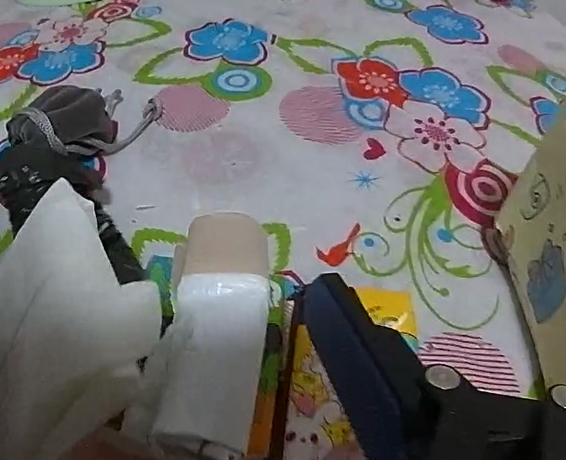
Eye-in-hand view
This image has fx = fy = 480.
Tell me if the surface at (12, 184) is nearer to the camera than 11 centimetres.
no
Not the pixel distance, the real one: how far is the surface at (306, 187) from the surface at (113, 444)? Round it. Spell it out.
sixteen centimetres
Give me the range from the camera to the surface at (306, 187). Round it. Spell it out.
twenty-five centimetres
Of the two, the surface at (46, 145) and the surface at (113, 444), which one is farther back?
the surface at (46, 145)
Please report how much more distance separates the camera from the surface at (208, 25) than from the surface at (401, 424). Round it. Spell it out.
thirty centimetres
